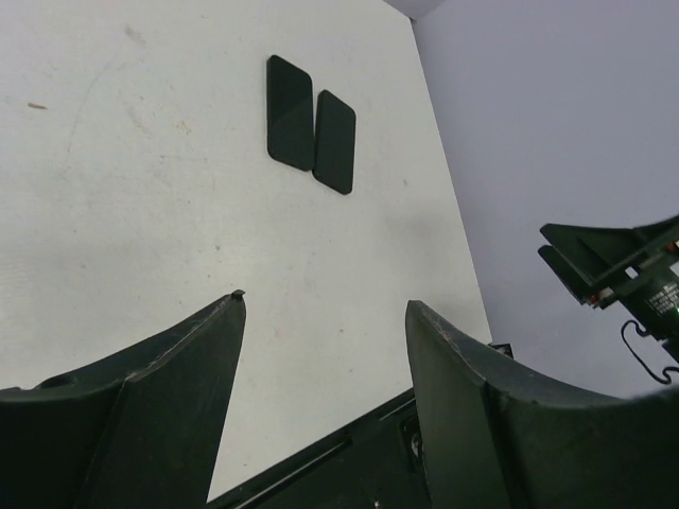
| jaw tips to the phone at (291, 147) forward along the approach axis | 13.9 inches |
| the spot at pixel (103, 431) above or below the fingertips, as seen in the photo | below |
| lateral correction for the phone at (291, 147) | left |
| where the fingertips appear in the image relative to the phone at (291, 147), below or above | below |
